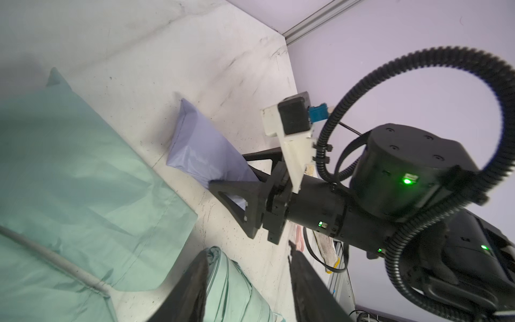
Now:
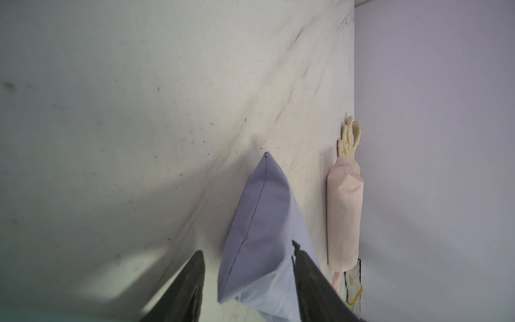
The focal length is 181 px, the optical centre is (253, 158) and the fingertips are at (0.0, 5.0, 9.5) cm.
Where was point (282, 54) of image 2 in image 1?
[220, 72]
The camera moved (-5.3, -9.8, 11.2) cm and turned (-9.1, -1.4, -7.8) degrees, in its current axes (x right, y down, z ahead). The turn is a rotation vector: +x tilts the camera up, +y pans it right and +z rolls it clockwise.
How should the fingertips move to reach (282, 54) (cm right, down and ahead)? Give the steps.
Same point in image 1: (220, 72)
Lens distortion: small
Without the rotation = (220, 72) rotated by (9.1, 1.4, 7.8) degrees = (237, 30)
Parallax in x = 237 - 282 = -45 px
Pixels from centre = 237 - 253 = -16 px
Depth = (focal length · move right - pixels from centre · move ahead) / parallax = (181 · (-5.3) - (-16) · 11.2) / (-45) = (-959.3 - (-179.2)) / (-45) = -780.1 / (-45) = 17.3 cm
Right of the camera ≈ 2.7 cm
Down from the camera ≈ -9.3 cm
Offset = (right, down, depth) - fingertips = (2.7, -9.3, 17.3) - (0.0, 5.0, 9.5) = (2.7, -14.3, 7.8) cm
Between the fingers? no
